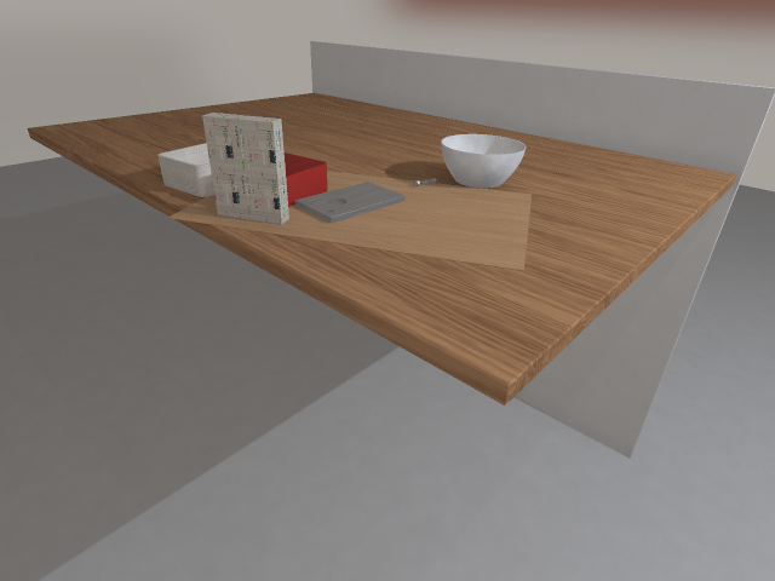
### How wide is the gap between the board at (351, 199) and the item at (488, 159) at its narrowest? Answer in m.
0.14

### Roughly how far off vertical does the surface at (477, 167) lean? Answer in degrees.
21

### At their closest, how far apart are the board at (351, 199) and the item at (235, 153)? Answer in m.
0.04

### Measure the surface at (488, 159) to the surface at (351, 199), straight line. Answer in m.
0.27

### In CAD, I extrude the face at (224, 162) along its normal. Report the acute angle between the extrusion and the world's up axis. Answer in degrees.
90

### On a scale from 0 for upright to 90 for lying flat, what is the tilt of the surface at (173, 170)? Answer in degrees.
0

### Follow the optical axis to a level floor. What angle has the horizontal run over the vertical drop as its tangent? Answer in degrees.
60

